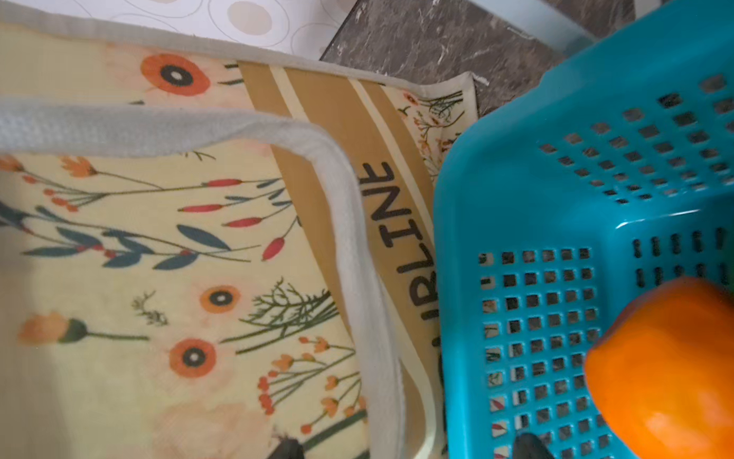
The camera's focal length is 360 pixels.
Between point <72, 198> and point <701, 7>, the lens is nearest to point <701, 7>.
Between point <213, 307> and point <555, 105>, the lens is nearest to point <555, 105>.
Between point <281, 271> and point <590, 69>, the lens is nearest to point <590, 69>.
